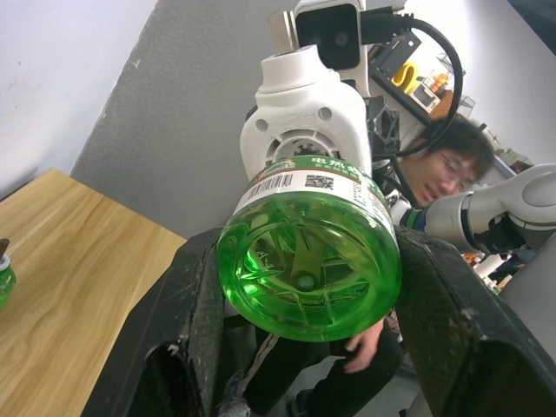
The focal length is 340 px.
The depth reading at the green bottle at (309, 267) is 8.8 centimeters.
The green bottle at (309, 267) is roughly 4.4 centimeters across.
